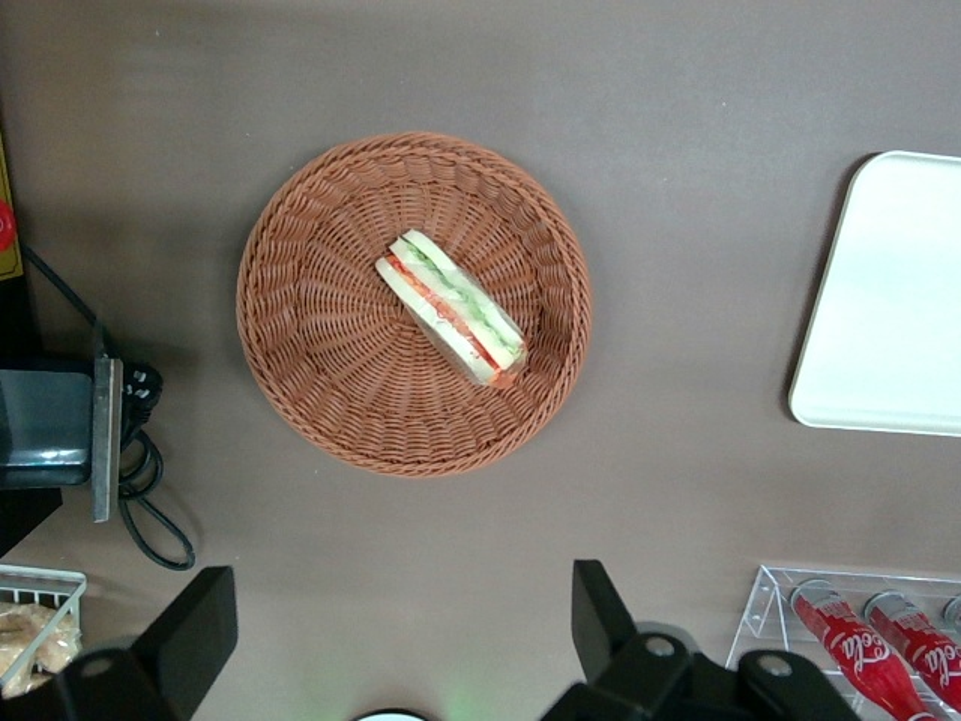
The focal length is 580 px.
If the sandwich and the basket at pixel (341, 361) were each packed in a box cut exactly to size, which box would the basket at pixel (341, 361) go into, the smaller box or the bigger box?
=> the bigger box
If a robot planned a grasp for the basket at pixel (341, 361) assuming it was the size of the sandwich, would it underestimate or overestimate the object's width?
=> underestimate
